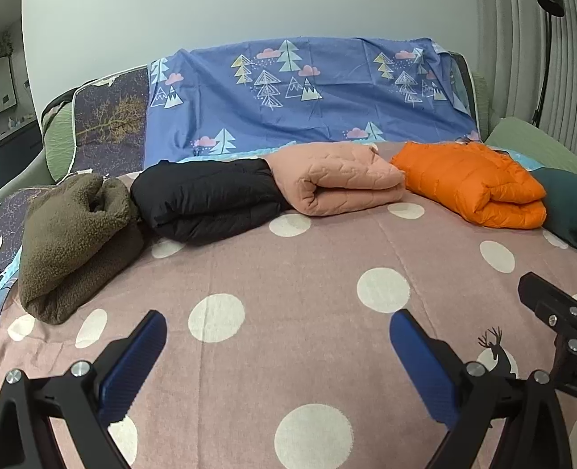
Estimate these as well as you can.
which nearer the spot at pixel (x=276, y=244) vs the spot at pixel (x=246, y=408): The spot at pixel (x=246, y=408)
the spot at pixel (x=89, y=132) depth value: 97 centimetres
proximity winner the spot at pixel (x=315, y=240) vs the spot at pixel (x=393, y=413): The spot at pixel (x=393, y=413)
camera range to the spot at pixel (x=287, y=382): 24 centimetres
